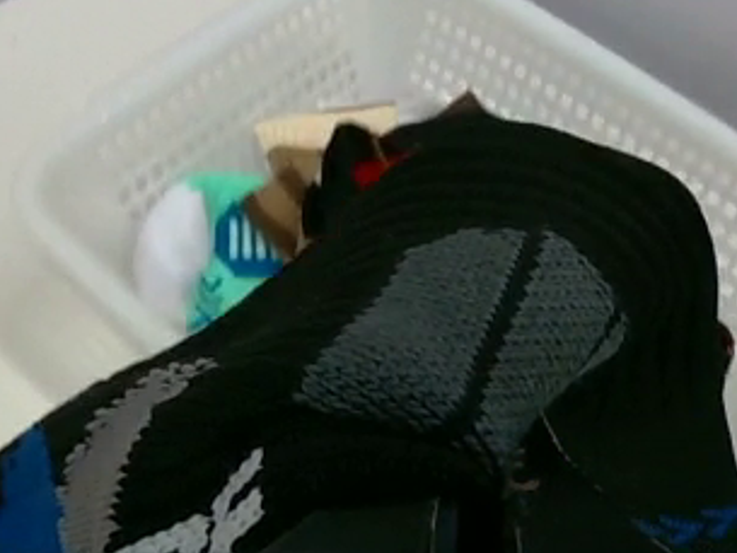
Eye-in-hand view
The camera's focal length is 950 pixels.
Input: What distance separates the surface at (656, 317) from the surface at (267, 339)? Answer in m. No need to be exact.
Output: about 0.06 meters
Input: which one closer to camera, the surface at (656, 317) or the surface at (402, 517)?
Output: the surface at (402, 517)
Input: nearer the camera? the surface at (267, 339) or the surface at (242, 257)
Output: the surface at (267, 339)
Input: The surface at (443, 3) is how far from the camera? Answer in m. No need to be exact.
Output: about 0.52 meters
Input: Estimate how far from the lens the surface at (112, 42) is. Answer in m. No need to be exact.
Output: about 0.62 meters
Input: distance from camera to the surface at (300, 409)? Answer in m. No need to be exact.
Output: about 0.10 meters
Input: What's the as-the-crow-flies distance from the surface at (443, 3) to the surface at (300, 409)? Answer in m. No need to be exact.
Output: about 0.45 meters
